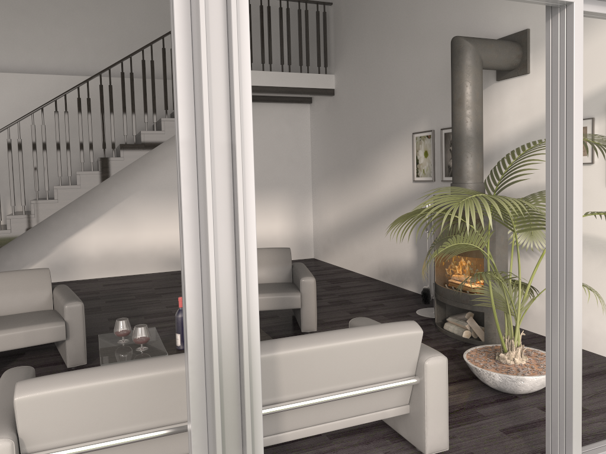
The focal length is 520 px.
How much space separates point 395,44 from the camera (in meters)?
6.50

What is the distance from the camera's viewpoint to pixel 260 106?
28.6 ft

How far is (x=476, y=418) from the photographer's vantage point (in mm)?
3091

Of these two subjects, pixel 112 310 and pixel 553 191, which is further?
pixel 112 310

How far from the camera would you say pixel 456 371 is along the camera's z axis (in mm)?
3818

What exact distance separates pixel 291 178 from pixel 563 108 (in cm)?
681

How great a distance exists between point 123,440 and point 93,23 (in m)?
8.09

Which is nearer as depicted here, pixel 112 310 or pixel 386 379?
pixel 386 379

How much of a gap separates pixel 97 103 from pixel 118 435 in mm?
6560

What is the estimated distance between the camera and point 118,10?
8.76 meters

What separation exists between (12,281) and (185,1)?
142 inches

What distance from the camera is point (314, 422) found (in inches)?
99.5

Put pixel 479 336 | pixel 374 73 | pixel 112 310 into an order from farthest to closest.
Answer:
1. pixel 374 73
2. pixel 112 310
3. pixel 479 336

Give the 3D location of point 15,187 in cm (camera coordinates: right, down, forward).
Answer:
(-406, -28, 741)

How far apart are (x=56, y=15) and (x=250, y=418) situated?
8.56m

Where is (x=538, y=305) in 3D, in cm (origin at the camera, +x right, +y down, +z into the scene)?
(207, 87, 461)

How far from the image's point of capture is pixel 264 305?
4648 millimetres

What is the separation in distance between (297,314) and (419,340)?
8.24ft

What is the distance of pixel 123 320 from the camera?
3.64 meters

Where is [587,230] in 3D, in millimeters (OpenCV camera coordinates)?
(2236, 190, 4124)

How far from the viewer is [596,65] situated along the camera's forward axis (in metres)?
3.98

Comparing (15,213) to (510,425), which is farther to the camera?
(15,213)

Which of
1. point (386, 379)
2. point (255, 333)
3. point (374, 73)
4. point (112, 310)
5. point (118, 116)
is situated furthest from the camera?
point (118, 116)
